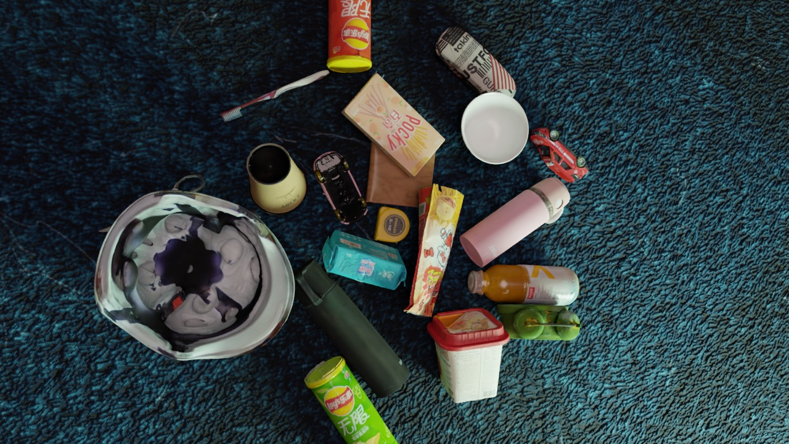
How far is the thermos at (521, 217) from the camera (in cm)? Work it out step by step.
Opposite edges: (465, 252), (566, 188)
Physical size across the line of sight ≈ 20.7 cm
Size in the image = √((566 - 465)² + (252 - 188)²) = 120 px
Focal length ≈ 570 px
Depth = focal length · physical size / size in the image = 570 · 20.7 / 120 = 98.3 cm
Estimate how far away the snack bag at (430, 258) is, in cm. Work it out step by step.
Opposite edges: (444, 186), (414, 315)
Physical size across the line of sight ≈ 21.3 cm
Size in the image = √((444 - 414)² + (315 - 186)²) = 132 px
Depth = focal length · physical size / size in the image = 570 · 21.3 / 132 = 92.0 cm
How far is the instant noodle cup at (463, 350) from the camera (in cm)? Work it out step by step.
Opposite edges: (470, 308), (470, 401)
Physical size across the line of sight ≈ 15.4 cm
Size in the image = 401 - 308 = 93 px
Depth = focal length · physical size / size in the image = 570 · 15.4 / 93 = 94.4 cm
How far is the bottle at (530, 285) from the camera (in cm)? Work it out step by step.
Opposite edges: (467, 281), (579, 287)
Physical size across the line of sight ≈ 19.3 cm
Size in the image = √((579 - 467)² + (287 - 281)²) = 112 px
Depth = focal length · physical size / size in the image = 570 · 19.3 / 112 = 98.2 cm
